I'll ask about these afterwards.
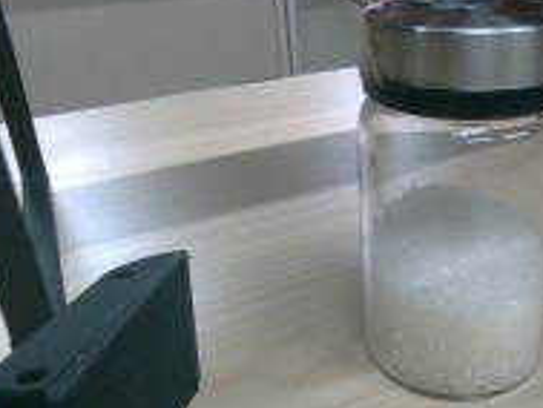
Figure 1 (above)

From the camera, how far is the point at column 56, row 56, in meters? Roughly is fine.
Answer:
Roughly 1.34 m.
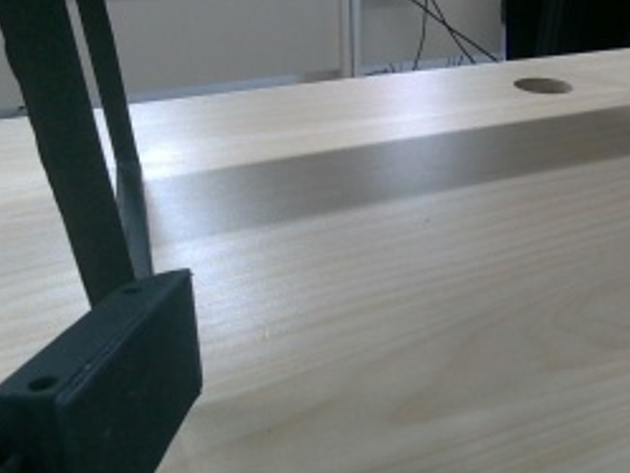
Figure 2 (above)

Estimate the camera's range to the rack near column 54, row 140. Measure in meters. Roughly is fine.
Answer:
Roughly 0.12 m.
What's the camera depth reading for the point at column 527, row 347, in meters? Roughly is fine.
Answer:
Roughly 0.15 m.
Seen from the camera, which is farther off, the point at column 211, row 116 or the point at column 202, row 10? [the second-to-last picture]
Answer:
The point at column 202, row 10.
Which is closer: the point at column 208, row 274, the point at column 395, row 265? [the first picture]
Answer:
The point at column 395, row 265.
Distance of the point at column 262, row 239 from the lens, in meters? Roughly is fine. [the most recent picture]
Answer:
Roughly 0.21 m.
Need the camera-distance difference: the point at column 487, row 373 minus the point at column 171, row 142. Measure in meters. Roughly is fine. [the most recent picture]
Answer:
Roughly -0.17 m.
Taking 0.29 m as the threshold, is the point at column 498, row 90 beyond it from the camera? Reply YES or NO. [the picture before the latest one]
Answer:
NO.
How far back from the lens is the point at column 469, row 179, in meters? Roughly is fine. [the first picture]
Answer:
Roughly 0.14 m.
